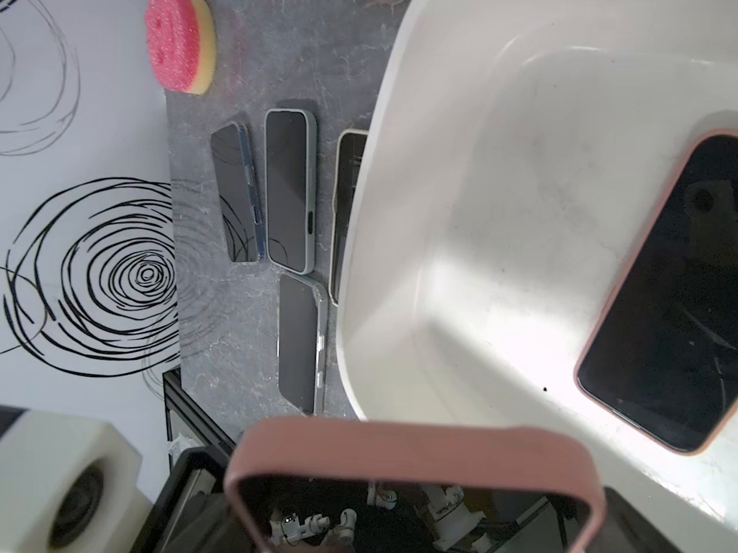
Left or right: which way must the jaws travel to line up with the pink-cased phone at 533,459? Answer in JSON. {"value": "right"}
